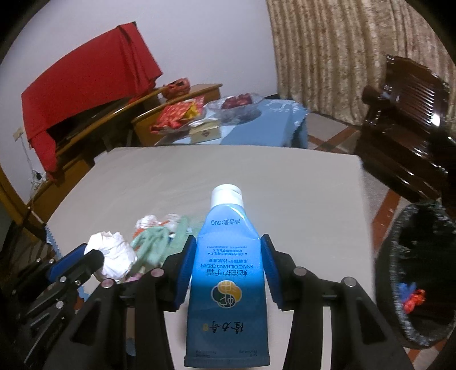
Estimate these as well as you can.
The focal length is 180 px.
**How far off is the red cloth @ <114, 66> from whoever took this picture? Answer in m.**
0.829 metres

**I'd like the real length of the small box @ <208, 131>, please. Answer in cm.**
11.9 centimetres

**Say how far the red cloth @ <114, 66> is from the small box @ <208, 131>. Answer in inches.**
42.5 inches

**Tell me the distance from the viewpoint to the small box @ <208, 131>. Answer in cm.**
62.3 centimetres

